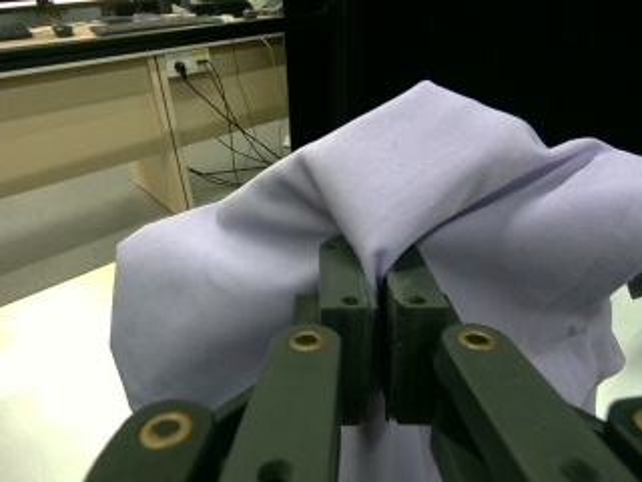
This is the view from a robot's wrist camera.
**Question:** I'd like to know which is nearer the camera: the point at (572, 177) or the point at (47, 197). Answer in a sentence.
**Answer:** The nearer to the camera, of the point at (572, 177) and the point at (47, 197), is the point at (572, 177).

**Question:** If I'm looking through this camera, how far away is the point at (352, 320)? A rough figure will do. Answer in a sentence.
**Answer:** The depth of the point at (352, 320) is 8 centimeters.

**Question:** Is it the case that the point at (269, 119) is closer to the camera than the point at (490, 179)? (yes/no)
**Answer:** No

